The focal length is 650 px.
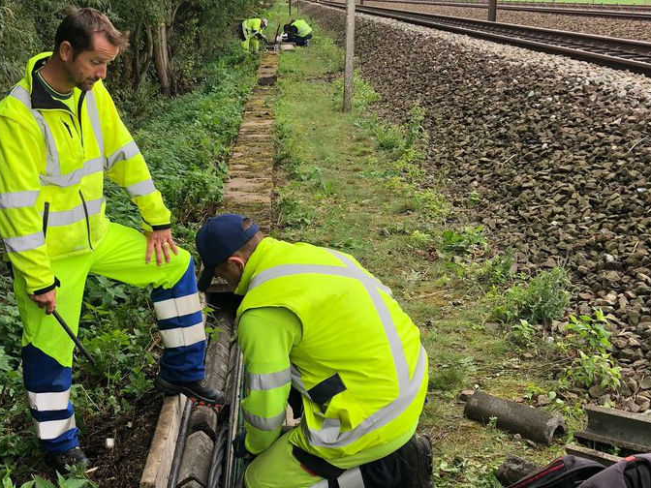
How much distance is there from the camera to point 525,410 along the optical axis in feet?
13.5

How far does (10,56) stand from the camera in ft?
22.8

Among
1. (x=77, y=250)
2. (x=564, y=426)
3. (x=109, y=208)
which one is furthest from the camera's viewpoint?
(x=109, y=208)

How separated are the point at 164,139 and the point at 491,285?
6150 mm

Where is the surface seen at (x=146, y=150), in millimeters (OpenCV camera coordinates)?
(-2558, -1338, 9194)

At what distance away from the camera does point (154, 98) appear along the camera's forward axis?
59.2ft

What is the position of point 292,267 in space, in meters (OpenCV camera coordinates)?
(-0.14, 0.10, 2.62)

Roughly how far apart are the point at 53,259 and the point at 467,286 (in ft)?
13.2

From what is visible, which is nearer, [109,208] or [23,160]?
[23,160]

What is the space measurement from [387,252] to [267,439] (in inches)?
167

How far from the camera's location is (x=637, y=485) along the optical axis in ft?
7.58

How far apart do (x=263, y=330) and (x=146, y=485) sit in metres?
1.13

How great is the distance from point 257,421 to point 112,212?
4191mm

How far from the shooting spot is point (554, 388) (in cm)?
452

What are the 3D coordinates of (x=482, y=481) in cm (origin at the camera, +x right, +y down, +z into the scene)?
(87, 132, 367)

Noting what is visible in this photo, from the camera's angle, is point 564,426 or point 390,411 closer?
point 390,411

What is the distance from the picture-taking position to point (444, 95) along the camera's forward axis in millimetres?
11955

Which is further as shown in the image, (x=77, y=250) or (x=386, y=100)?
(x=386, y=100)

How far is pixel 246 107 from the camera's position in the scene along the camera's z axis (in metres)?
12.9

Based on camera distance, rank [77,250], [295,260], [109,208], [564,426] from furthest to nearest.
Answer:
1. [109,208]
2. [564,426]
3. [77,250]
4. [295,260]

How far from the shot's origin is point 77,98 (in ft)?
10.2

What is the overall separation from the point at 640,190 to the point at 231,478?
184 inches

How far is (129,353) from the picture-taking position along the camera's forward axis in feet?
14.1
